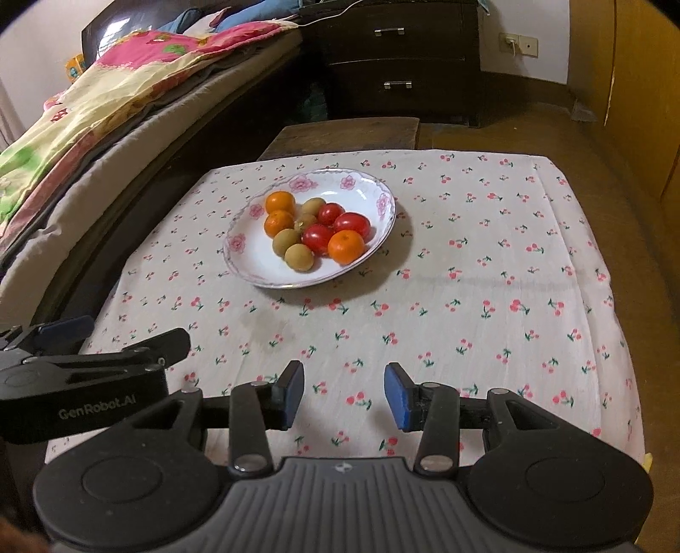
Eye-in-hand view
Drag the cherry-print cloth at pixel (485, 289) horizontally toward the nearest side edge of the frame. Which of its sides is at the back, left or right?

left

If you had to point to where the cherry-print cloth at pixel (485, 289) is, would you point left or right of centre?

right

